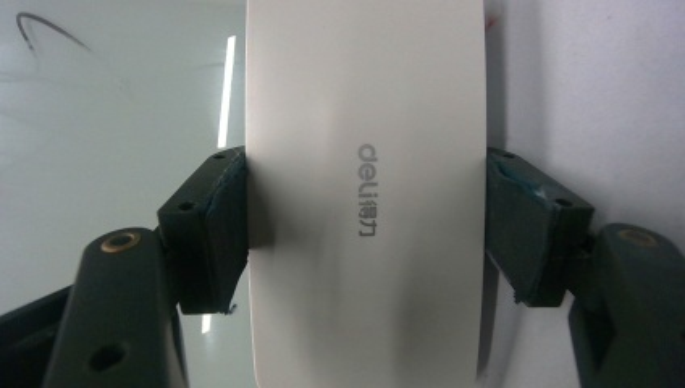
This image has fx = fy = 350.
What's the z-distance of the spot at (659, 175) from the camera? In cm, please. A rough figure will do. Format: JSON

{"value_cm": 7}

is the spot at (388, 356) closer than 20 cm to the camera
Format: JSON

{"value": true}

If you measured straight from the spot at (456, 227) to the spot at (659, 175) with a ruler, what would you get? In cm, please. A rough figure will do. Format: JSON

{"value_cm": 4}

